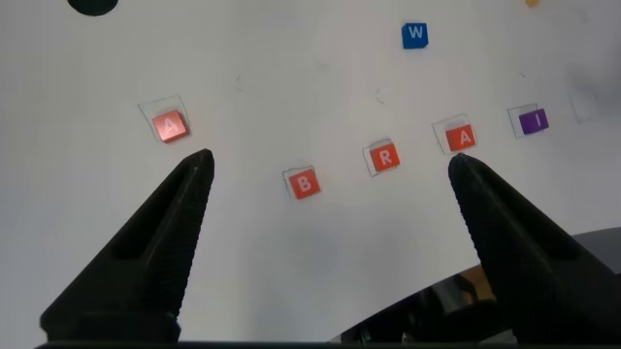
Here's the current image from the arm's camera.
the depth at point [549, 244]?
about 8.2 centimetres

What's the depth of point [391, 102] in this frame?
about 42.4 centimetres

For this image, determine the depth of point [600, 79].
about 48.1 centimetres

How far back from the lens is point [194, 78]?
about 38.4 centimetres

